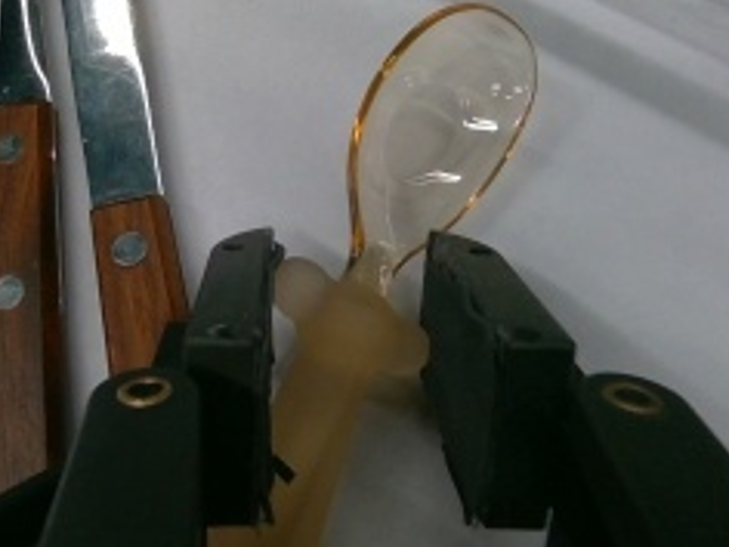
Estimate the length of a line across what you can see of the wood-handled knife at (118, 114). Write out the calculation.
True size ≈ 1.3 cm
Edge pixels: (80, 120), (150, 110)
Size in the image = √((150 - 80)² + (120 - 110)²) = 71 px
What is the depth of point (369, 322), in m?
0.087
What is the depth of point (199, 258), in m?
0.118
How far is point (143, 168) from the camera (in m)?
0.118
